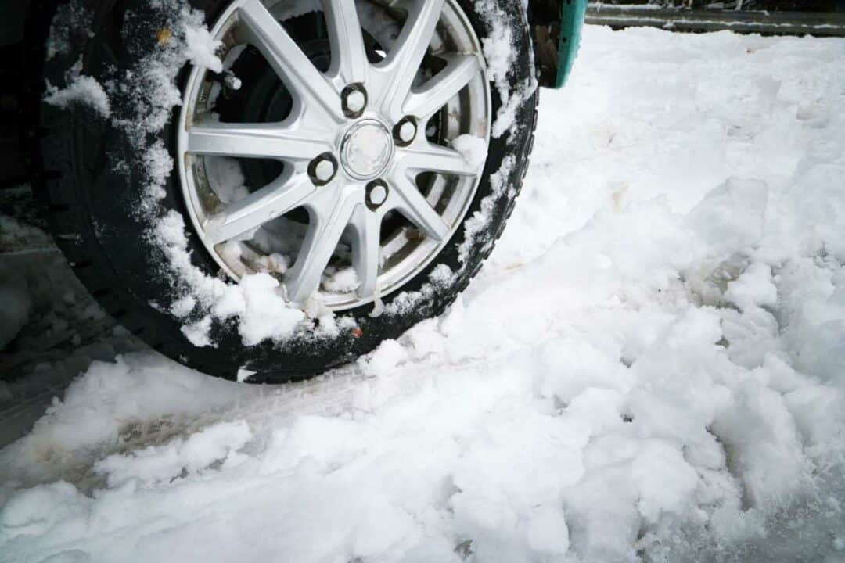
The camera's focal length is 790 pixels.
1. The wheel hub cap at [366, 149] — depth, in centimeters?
approx. 88.2 centimeters
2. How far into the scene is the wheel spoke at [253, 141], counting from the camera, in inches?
approx. 31.8 inches
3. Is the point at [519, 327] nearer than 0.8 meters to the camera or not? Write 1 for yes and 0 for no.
0
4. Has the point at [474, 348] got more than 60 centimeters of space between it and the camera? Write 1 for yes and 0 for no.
1
